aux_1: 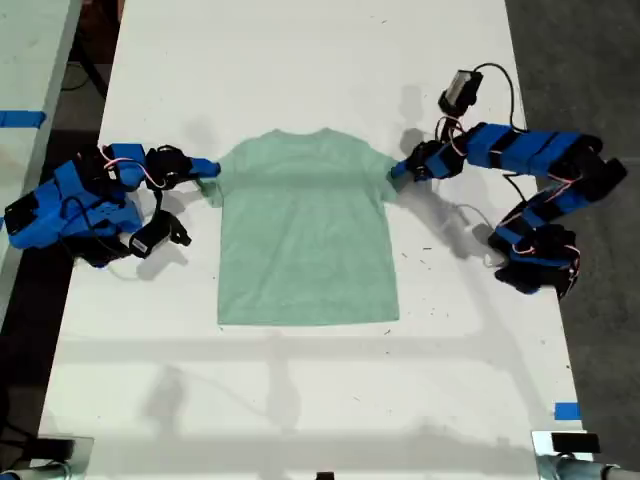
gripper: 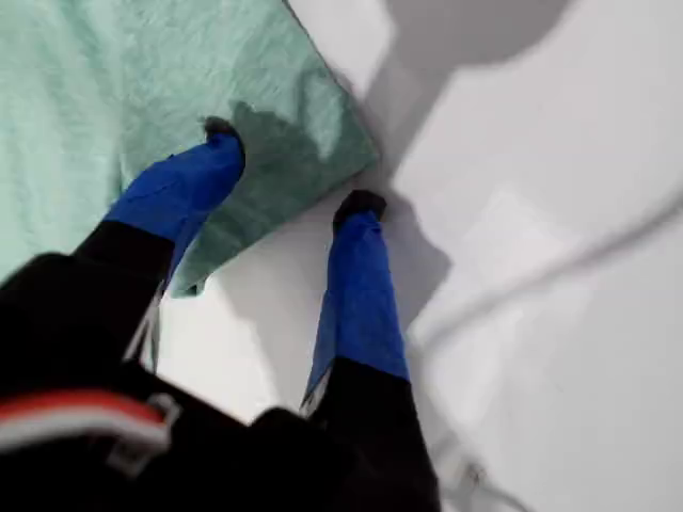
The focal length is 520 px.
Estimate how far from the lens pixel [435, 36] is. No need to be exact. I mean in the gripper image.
approx. 0.14 m

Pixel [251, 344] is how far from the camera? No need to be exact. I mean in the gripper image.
approx. 0.22 m

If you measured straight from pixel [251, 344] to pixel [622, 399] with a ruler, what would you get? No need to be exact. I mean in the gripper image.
approx. 0.13 m

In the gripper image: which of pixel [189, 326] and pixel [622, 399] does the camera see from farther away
pixel [189, 326]

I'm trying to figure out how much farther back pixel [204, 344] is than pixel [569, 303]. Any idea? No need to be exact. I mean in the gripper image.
approx. 0.08 m

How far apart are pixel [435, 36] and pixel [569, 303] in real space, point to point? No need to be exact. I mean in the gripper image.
approx. 0.08 m

